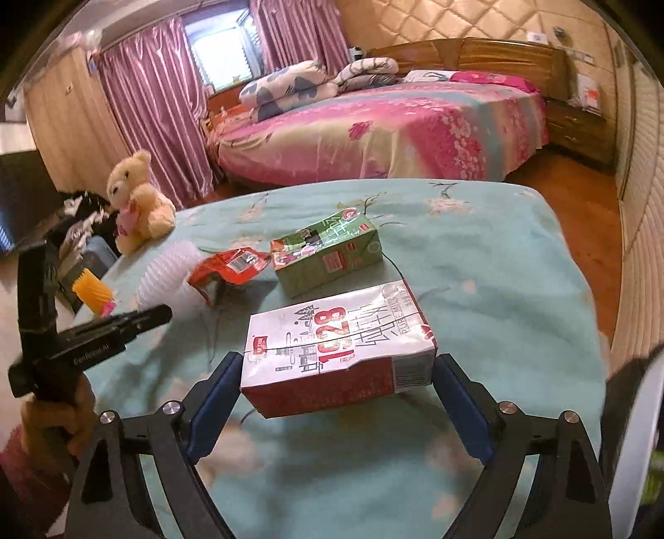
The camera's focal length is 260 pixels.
depth of point (x=160, y=149)
Tell me briefly. Answer: The distance between the lens and point (x=160, y=149) is 59.1 inches.
Between the table at (x=498, y=265) and the bed at (x=394, y=129), how far is it? Answer in a sentence. Answer: The distance from the bed at (x=394, y=129) to the table at (x=498, y=265) is 18.2 inches.
Which one is more distant from the lens: point (x=275, y=500) or the bed at (x=394, y=129)? Answer in a sentence. Answer: Of point (x=275, y=500) and the bed at (x=394, y=129), the more distant from the viewpoint is the bed at (x=394, y=129).
Distance, point (x=275, y=500) to the red-and-white milk carton at (x=338, y=353)? Answer in a sentence. Answer: From point (x=275, y=500) to the red-and-white milk carton at (x=338, y=353) it is 3.4 inches.
The red-and-white milk carton at (x=338, y=353) — depth? Answer in a sentence. Answer: Along the camera's viewing axis, the red-and-white milk carton at (x=338, y=353) is 3.7 inches out.
For this image, determine the depth of the table at (x=498, y=265). Answer in a sentence. Answer: The image puts the table at (x=498, y=265) at a depth of 5.9 inches.
Quick one: depth of point (x=169, y=375)? Tell me briefly. Answer: The camera's distance to point (x=169, y=375) comes out to 6.6 inches.
